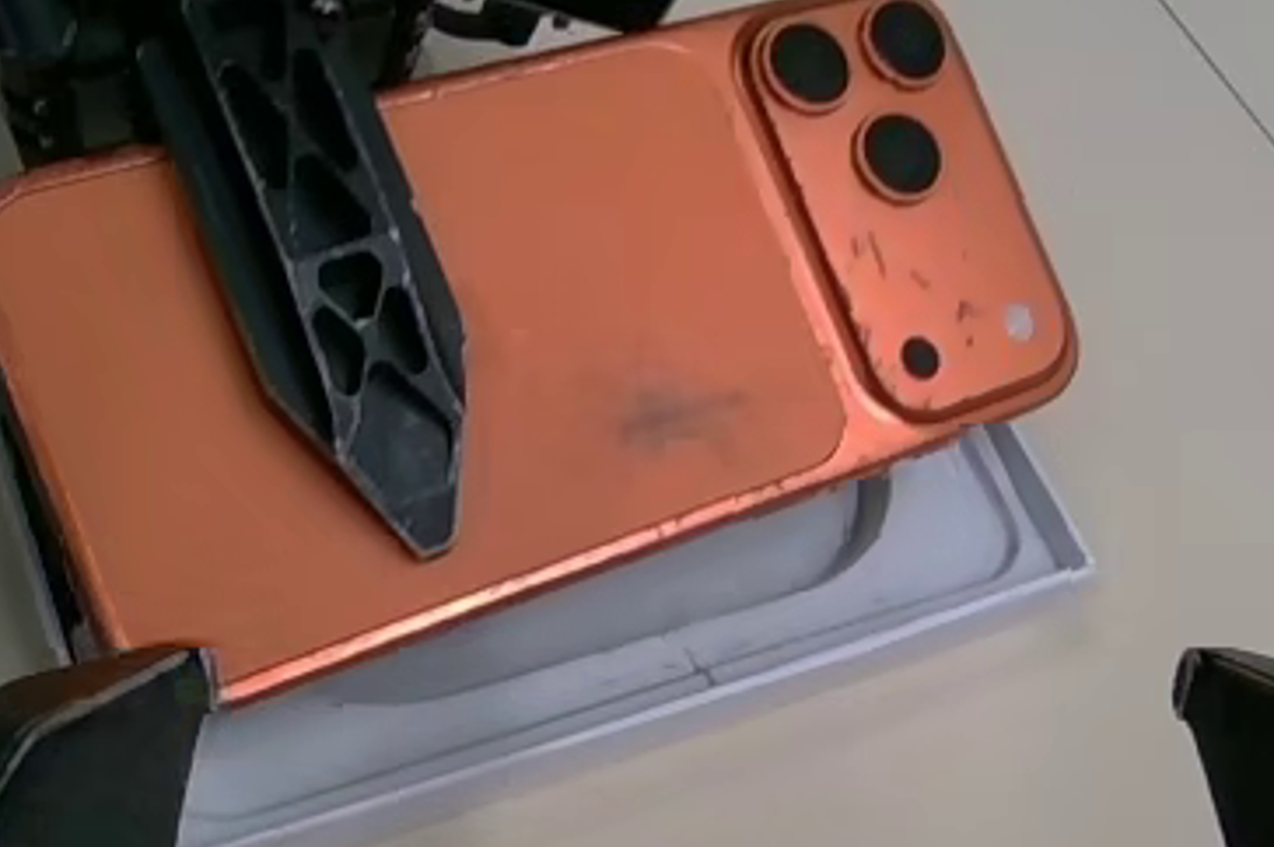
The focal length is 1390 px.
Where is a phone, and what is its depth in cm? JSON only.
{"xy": [736, 239], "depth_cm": 22.0}
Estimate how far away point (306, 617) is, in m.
0.184
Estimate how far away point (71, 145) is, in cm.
20.0
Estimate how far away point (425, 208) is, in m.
0.199
